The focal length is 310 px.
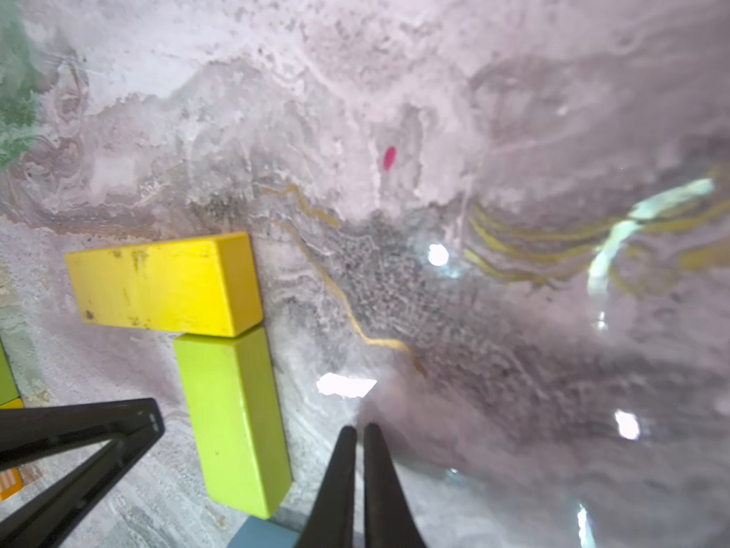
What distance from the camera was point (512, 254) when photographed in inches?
2.80

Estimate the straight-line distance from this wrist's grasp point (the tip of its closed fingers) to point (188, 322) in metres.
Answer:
0.066

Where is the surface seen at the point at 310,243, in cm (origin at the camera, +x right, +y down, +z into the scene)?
(-1.6, -0.9, 9.2)

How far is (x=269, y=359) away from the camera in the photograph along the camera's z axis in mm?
106

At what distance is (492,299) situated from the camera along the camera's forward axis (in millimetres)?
75

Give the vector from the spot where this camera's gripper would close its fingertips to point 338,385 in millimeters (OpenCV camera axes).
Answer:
(-6, -16, 3)

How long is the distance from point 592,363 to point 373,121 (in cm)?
7.3

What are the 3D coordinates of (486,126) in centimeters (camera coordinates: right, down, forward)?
(2.6, -3.0, 6.7)

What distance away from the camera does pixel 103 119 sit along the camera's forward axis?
0.116 meters

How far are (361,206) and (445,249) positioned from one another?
0.96 inches

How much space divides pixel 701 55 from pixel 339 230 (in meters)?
0.076

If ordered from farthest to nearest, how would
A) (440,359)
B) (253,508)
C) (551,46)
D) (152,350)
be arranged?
(152,350) > (253,508) > (440,359) > (551,46)

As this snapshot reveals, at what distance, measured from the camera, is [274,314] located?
10.3 cm

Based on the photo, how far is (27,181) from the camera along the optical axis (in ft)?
0.490

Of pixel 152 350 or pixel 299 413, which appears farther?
pixel 152 350

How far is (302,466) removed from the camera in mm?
114

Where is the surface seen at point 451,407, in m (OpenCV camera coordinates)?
(0.023, 0.034, 0.085)

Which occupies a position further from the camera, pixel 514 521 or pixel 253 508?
pixel 253 508

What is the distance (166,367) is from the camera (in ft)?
0.444

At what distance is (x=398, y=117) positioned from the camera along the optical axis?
0.243 ft

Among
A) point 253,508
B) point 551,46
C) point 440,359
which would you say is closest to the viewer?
point 551,46

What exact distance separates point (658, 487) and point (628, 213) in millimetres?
57

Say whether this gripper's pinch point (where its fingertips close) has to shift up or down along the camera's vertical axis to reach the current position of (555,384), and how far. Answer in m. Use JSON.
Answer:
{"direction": "up", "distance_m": 0.025}

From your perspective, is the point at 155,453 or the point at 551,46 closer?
the point at 551,46

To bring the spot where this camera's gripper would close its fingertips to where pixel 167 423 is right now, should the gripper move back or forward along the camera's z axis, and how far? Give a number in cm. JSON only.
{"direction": "forward", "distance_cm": 4.9}

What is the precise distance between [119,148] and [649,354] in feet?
0.570
